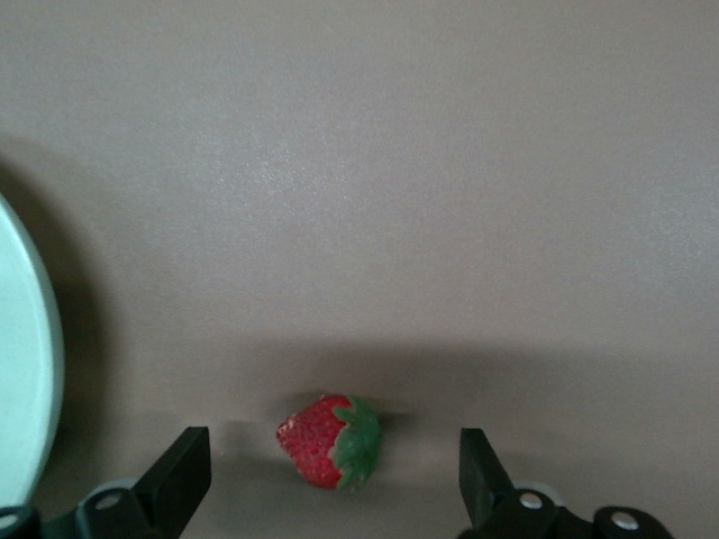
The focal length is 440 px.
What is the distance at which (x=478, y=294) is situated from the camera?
16.4 cm

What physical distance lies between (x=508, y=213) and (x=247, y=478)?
5.54 inches

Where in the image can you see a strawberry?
[330,441]

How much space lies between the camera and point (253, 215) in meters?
0.164

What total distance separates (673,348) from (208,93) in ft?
0.658

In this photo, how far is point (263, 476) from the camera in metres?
0.164

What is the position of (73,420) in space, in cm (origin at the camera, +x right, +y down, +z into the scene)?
(-10.9, 5.5, 16.3)

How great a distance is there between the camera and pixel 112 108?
0.163 m

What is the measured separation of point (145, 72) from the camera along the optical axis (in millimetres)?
163

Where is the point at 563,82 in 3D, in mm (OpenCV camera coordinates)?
(76, -72, 163)

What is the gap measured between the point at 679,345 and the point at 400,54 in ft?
0.500

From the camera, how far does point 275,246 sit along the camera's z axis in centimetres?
16.4

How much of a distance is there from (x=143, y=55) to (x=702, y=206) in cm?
21.9

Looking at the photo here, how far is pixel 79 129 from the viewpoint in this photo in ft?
0.536

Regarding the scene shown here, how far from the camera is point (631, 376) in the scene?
16.4 centimetres
